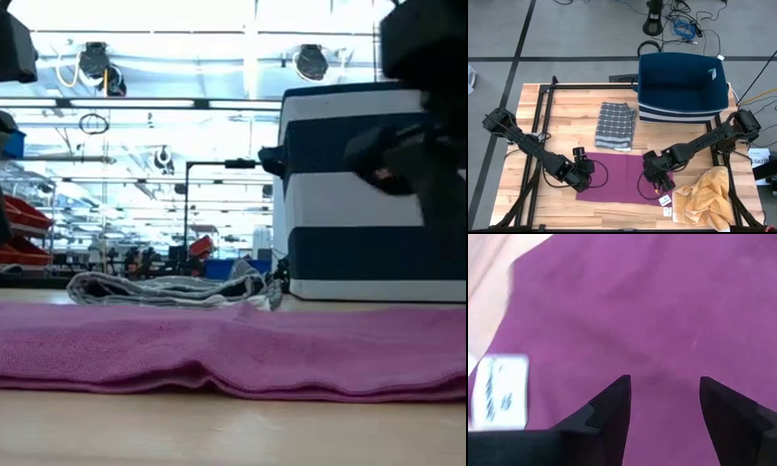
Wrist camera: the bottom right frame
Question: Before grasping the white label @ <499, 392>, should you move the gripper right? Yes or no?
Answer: no

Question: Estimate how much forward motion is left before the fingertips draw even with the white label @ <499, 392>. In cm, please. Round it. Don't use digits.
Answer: three centimetres

